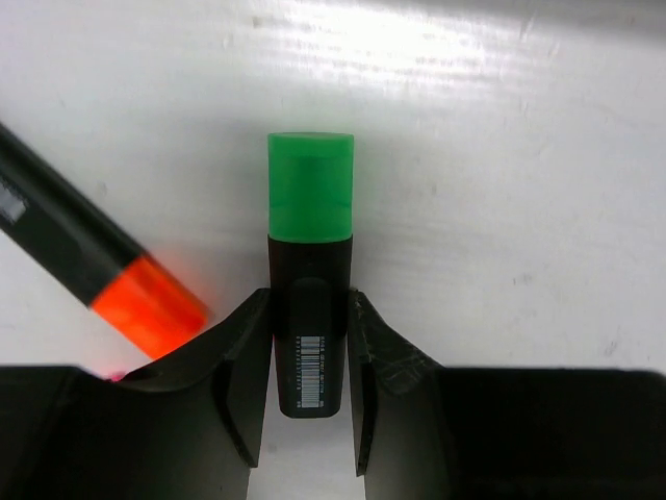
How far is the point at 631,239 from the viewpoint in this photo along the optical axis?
0.14 meters

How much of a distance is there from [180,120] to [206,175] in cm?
1.9

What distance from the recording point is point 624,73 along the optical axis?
124 millimetres

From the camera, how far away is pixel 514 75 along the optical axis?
0.12 m

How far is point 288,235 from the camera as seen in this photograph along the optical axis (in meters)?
0.12

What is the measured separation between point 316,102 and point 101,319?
0.373ft

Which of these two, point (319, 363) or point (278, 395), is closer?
point (319, 363)

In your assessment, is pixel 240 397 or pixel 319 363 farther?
pixel 319 363

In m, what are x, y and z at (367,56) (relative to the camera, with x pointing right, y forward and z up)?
(0.013, 0.124, 0.060)

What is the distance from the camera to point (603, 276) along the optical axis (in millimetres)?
146

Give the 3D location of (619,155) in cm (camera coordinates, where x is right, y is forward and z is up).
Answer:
(9.6, 13.2, 3.2)

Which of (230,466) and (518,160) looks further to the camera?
(518,160)

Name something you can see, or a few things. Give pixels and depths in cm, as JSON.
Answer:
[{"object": "orange-capped marker", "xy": [94, 261], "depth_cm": 13.2}, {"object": "green-capped marker", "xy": [309, 188], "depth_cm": 11.8}]

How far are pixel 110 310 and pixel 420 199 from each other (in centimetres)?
11.2

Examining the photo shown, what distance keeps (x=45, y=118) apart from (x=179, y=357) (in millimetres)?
100

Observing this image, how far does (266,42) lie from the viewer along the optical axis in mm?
123

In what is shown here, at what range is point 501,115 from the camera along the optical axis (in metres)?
0.13

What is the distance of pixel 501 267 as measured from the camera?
14.6 centimetres
